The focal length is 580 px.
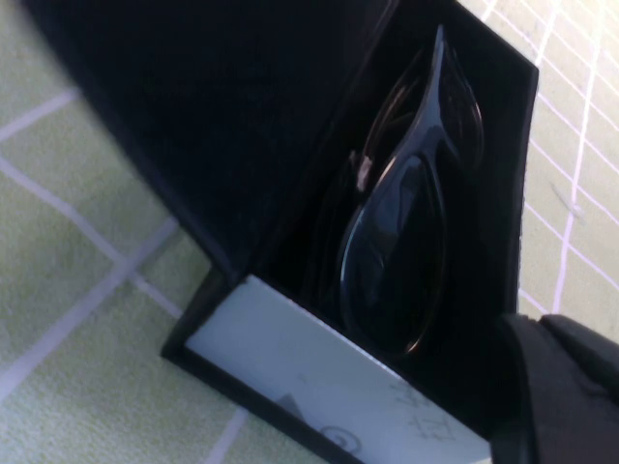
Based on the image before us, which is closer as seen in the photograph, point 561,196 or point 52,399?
point 52,399

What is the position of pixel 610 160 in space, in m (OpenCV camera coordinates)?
(0.169, -0.044, 0.325)

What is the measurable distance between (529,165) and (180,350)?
0.211 metres

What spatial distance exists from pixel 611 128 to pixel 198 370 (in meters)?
0.319

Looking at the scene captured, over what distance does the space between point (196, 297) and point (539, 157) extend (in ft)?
0.720

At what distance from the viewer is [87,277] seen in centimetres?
12.2

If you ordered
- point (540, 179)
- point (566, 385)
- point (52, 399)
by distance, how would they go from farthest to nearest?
point (540, 179) → point (52, 399) → point (566, 385)

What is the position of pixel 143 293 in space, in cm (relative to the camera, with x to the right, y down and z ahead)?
(-3.5, 1.2, 12.7)

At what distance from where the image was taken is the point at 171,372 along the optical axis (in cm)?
12.2

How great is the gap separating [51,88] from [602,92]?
34.2cm

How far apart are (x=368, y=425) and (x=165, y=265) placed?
57mm

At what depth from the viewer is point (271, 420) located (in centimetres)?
12.8

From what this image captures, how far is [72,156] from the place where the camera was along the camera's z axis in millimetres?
135

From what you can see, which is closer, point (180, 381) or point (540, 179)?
point (180, 381)

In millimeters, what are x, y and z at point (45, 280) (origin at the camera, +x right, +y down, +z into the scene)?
(-52, 8, 117)

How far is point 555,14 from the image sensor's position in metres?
0.402

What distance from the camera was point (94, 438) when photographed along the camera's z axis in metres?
0.109

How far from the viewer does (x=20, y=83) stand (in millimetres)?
138

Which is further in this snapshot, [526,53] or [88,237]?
[526,53]

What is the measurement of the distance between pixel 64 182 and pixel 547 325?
0.103 m

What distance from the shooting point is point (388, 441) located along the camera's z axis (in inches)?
4.72

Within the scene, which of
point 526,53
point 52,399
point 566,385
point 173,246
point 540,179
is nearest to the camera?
point 566,385

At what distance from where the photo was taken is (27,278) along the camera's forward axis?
11.5 cm
